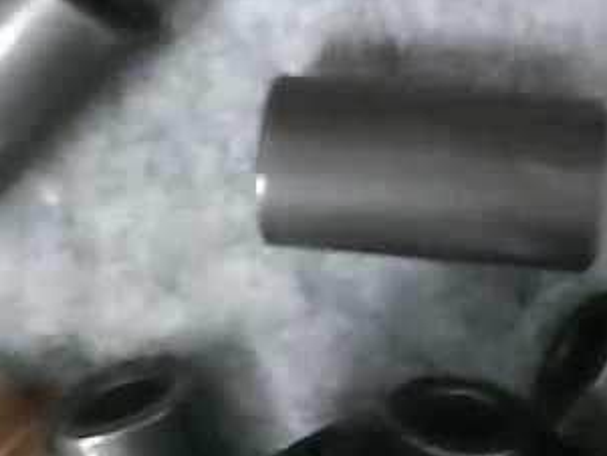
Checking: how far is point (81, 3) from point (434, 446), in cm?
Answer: 5.7 centimetres
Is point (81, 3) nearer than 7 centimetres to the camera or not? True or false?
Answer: False
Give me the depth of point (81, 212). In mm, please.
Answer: 114 millimetres
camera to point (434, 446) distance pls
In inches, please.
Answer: 3.9 inches
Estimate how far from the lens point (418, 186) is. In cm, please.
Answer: 8.9 centimetres
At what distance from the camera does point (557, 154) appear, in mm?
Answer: 87 millimetres
